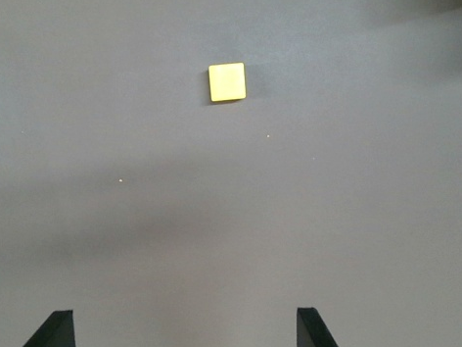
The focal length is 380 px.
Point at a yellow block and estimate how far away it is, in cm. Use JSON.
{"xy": [226, 77], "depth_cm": 54.2}
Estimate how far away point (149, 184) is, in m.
0.61
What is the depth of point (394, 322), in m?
0.66
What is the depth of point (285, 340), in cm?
66.6
